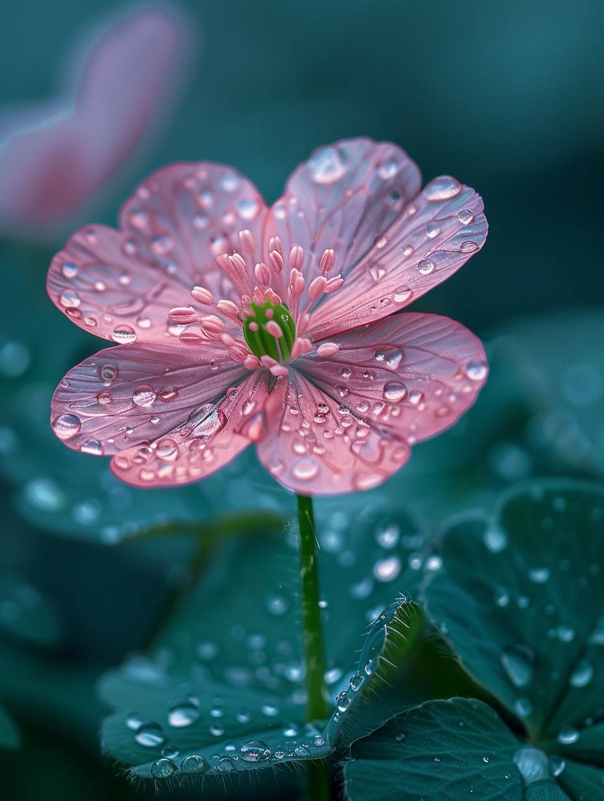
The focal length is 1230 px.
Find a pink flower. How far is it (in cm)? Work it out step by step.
Position in the image: (272, 321)
Edge pixels: (57, 389), (483, 241)
Size in pixels = sqrt((483 - 57)**2 + (389 - 241)**2) = 451 px
Physical size ~ 2.7 cm
Depth = focal length * physical size / size in pixels = 1230 * 2.7 / 451 = 7.4 cm
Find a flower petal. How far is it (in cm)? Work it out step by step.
Position in the image: (157, 252)
Edge pixels: (69, 316), (250, 185)
Size in pixels = sqrt((250 - 69)**2 + (316 - 185)**2) = 223 px
Physical size ~ 1.5 cm
Depth = focal length * physical size / size in pixels = 1230 * 1.5 / 223 = 8.3 cm
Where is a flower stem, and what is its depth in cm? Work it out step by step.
Position in the image: (312, 612)
Edge pixels: (304, 495), (318, 719)
Size in pixels = sqrt((318 - 304)**2 + (719 - 495)**2) = 224 px
Physical size ~ 1.3 cm
Depth = focal length * physical size / size in pixels = 1230 * 1.3 / 224 = 7.1 cm
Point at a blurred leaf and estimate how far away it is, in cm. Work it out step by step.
Position in the image: (262, 653)
Edge pixels: (118, 759), (421, 541)
Size in pixels = sqrt((421 - 118)**2 + (759 - 541)**2) = 373 px
Physical size ~ 2.5 cm
Depth = focal length * physical size / size in pixels = 1230 * 2.5 / 373 = 8.2 cm
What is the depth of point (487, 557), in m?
0.082
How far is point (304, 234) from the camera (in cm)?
7.9
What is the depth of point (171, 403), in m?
0.072
